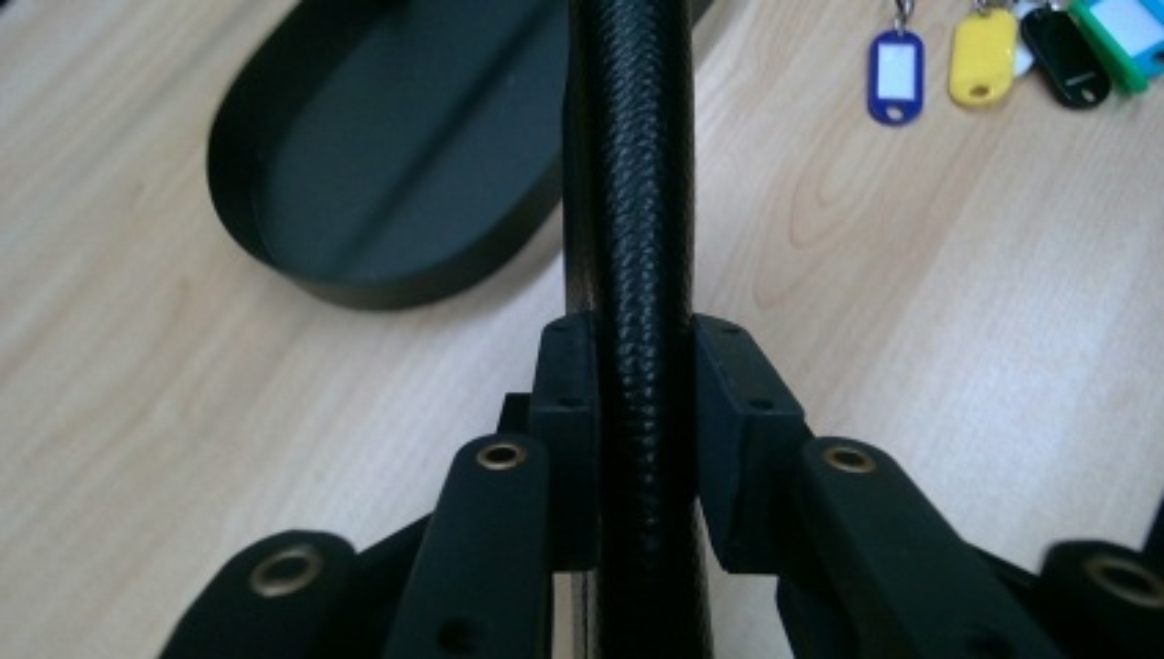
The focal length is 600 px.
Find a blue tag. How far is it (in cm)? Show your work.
Location: (896, 50)
Opposite edges: (871, 78), (923, 78)
Apparent size = 923 − 871 = 52 px
True size ≈ 2.1 cm
Depth = focal length × true size / apparent size = 600 × 2.1 / 52 = 24.2 cm
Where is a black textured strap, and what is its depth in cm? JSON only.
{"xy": [627, 97], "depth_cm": 10.0}
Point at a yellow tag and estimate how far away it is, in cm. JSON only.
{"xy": [986, 31], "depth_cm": 24.7}
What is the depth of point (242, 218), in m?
0.259
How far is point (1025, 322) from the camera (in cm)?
21.4
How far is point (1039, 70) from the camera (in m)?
0.245
